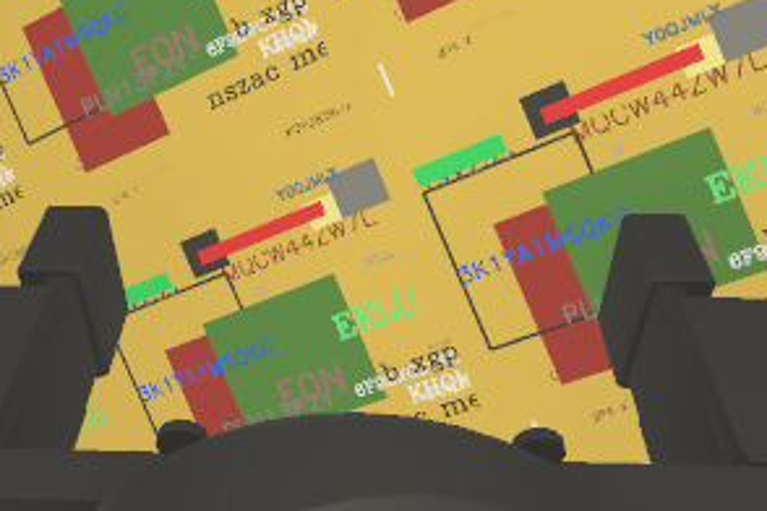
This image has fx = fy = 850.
does the box at (369, 29) fall within 3 cm of gripper tips
Options: No | Yes
No
Are the gripper fingertips closer than 19 cm to point (6, 35)?
Options: No | Yes
Yes
Could you work out how far sideways the hand must move to line up with point (314, 392) in centimeters?
Left: 0.8 cm
Point (314, 392) — how far ahead of the fingertips along the approach axis in centimeters?
1.1 cm
